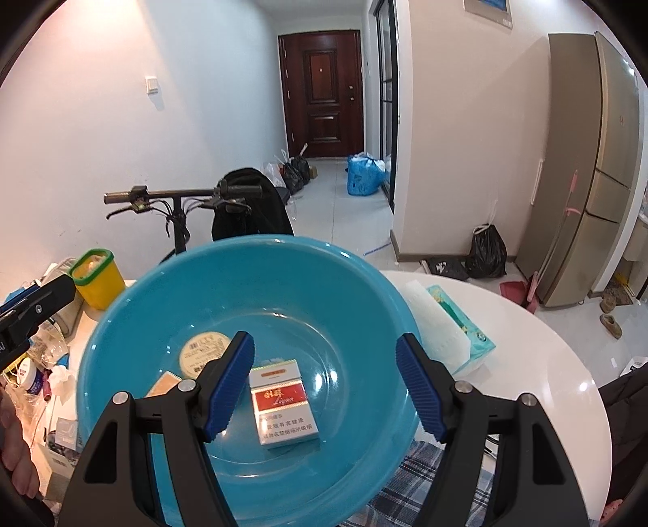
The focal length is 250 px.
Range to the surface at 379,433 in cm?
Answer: 13.3
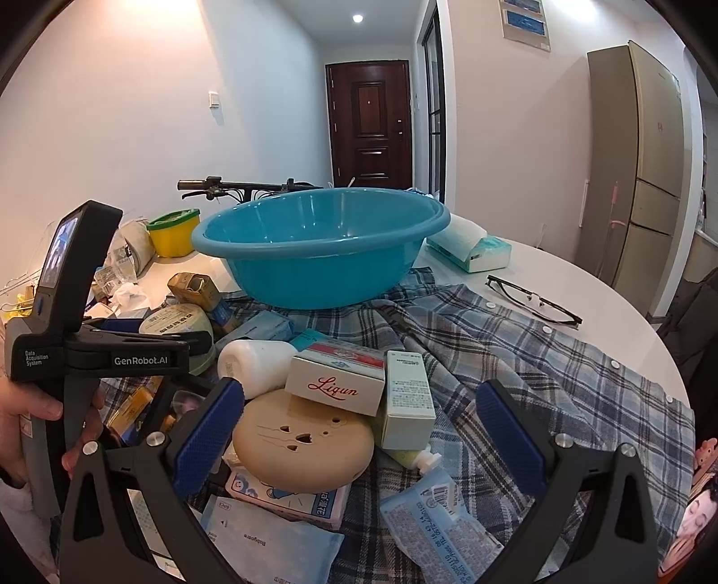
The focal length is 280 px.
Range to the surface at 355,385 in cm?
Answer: 15.0
